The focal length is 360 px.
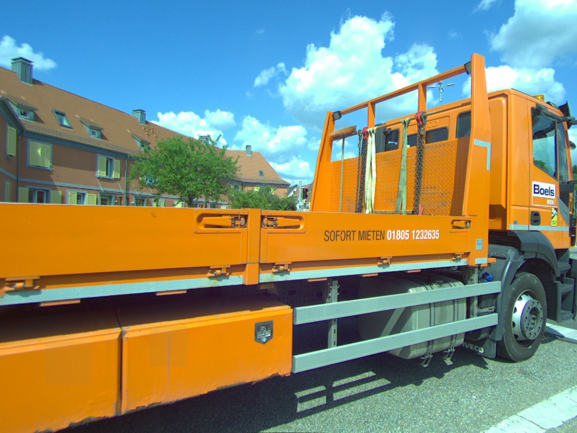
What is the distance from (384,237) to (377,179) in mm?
2017

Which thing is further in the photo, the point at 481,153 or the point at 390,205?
the point at 390,205

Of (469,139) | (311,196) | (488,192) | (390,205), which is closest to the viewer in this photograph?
(469,139)

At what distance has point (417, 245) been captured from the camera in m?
2.79

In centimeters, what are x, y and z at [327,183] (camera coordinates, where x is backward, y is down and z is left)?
(-533, -48, -59)

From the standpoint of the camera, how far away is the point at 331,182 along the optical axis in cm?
532

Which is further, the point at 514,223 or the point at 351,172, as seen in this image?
the point at 351,172

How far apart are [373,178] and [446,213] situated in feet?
3.66

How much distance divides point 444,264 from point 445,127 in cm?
175

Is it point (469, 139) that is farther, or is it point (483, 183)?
point (483, 183)

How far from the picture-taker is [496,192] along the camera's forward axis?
12.4 ft

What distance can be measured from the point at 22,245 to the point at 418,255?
2559 millimetres

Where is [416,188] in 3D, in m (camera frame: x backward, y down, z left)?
(-3.94, -0.29, -1.42)

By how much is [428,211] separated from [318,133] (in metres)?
2.14

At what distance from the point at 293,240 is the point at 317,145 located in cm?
329

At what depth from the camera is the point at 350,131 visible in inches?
192

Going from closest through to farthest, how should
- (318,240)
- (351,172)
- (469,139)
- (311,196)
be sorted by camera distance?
(318,240), (469,139), (351,172), (311,196)

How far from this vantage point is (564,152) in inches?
175

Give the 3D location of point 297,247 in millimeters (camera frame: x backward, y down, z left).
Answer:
(-2214, 185, -57)

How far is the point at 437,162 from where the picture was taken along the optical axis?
12.3ft

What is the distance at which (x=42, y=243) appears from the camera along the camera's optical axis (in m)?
1.47

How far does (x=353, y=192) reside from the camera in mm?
4829

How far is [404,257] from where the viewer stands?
2.74 metres
